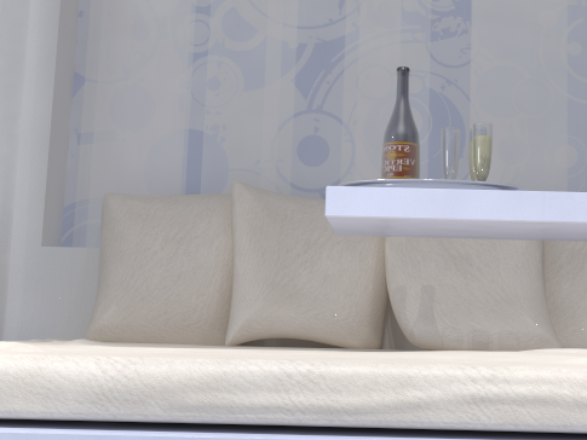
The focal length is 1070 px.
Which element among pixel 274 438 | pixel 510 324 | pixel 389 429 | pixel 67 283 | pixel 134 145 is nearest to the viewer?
pixel 274 438

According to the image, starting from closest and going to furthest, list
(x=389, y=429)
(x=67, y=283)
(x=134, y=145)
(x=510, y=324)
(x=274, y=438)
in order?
(x=274, y=438) < (x=389, y=429) < (x=510, y=324) < (x=67, y=283) < (x=134, y=145)

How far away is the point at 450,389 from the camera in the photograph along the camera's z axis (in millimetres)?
1449

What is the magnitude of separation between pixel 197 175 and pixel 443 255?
0.96 meters

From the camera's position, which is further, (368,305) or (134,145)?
(134,145)

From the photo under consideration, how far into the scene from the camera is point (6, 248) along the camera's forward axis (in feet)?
11.5

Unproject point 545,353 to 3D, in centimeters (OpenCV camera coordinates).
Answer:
(47, 25, 200)

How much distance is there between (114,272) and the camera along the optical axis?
3413mm

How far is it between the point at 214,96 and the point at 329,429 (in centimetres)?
236

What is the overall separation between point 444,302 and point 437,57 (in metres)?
0.99

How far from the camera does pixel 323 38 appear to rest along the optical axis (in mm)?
3776

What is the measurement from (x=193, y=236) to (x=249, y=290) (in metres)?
0.28

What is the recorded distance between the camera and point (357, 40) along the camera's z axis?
3.76 meters

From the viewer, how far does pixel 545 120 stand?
144 inches

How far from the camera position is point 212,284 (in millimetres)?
3354

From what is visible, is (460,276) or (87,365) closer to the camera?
(87,365)

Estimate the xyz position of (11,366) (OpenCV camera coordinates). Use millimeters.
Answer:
(-378, 197, 1511)

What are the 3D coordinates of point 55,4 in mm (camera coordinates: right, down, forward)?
(-796, -727, 3673)

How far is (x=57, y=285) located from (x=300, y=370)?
2224 millimetres

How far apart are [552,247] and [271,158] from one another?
102 centimetres

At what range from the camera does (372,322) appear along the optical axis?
10.9ft

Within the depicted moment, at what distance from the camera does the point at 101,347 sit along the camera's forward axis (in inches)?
76.9

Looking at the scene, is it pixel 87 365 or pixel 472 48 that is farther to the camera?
pixel 472 48
